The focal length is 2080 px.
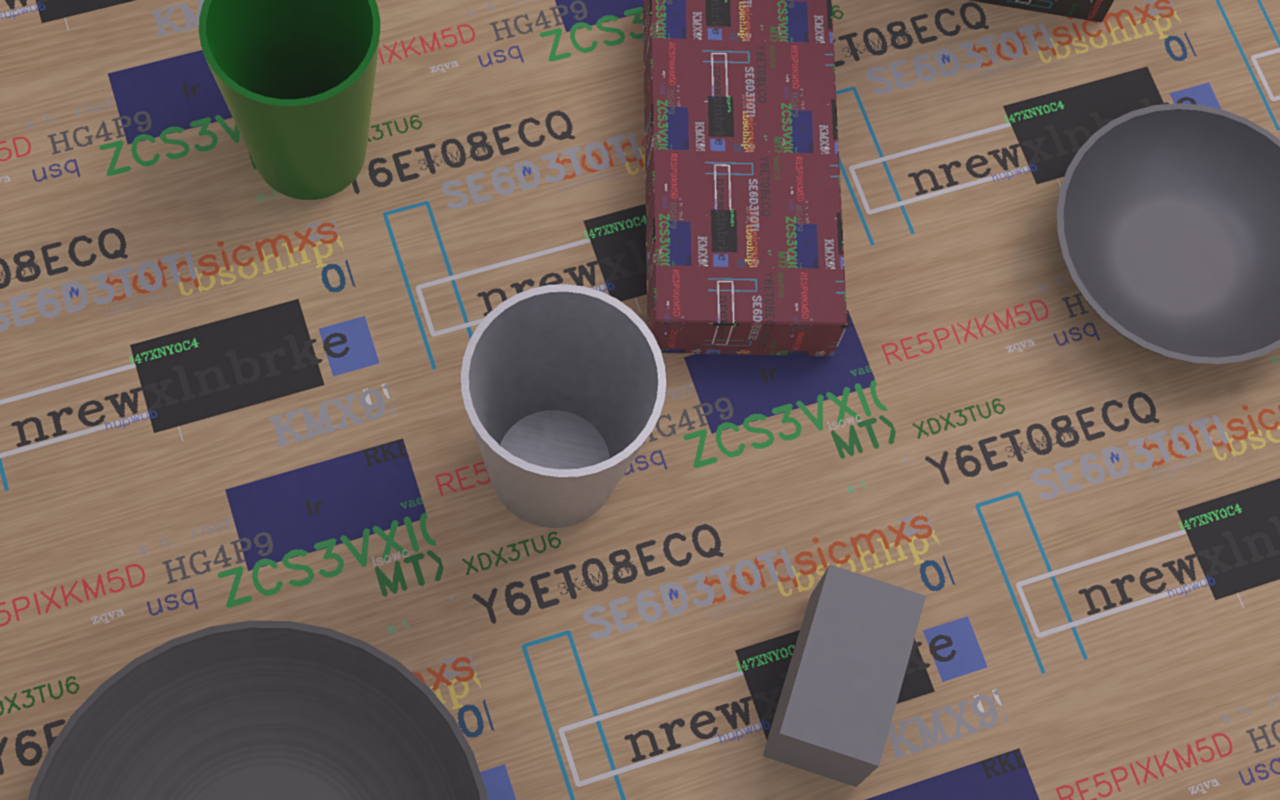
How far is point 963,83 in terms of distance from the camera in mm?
1005

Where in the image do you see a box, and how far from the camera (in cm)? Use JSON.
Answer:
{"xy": [742, 178], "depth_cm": 93.5}

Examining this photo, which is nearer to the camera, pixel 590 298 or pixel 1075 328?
pixel 590 298

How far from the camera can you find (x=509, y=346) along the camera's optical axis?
0.86 metres

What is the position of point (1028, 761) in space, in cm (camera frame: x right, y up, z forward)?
(16.7, -15.6, 89.5)

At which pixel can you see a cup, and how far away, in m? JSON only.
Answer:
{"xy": [561, 399], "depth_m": 0.918}

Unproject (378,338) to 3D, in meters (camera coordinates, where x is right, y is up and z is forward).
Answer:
(-0.118, 0.028, 0.938)

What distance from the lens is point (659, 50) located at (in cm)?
95.3

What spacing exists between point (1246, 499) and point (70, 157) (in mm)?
560

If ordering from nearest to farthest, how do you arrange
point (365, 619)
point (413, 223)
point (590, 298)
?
point (590, 298)
point (365, 619)
point (413, 223)

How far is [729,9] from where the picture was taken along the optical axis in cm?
96.3

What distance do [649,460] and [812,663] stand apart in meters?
0.13

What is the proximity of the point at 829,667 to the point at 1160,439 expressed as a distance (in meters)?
0.21

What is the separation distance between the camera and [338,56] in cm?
93.2

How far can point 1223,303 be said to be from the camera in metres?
0.97

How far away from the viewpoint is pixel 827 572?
862mm

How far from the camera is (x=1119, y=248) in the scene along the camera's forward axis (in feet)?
3.21

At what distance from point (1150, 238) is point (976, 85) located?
0.367 feet

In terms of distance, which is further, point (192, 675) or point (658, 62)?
point (658, 62)
